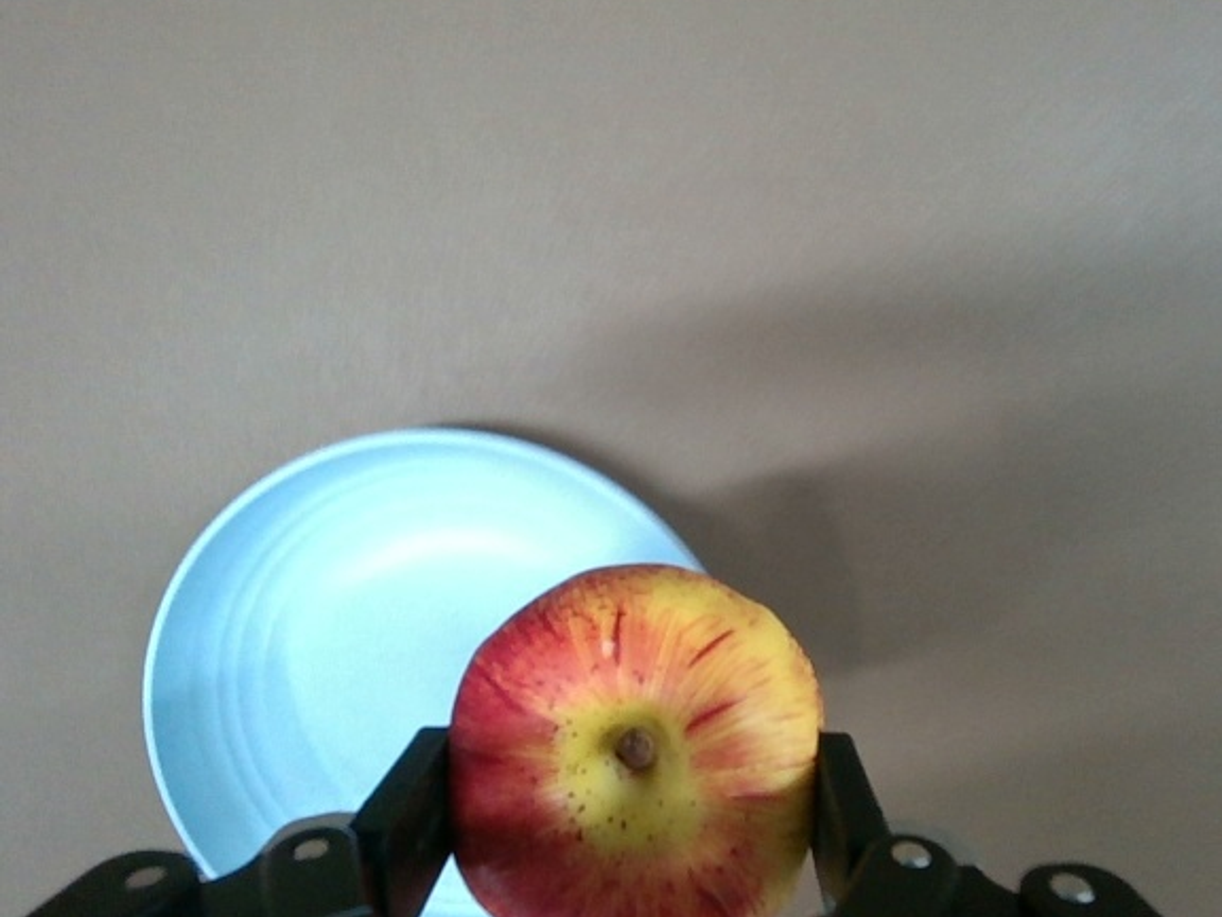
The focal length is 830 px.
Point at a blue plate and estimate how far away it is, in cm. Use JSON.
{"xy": [323, 620], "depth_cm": 28.4}
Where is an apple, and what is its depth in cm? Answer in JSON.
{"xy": [633, 733], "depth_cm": 13.8}
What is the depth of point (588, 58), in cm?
25.4
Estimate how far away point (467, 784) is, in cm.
14.2
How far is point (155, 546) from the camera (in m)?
0.28
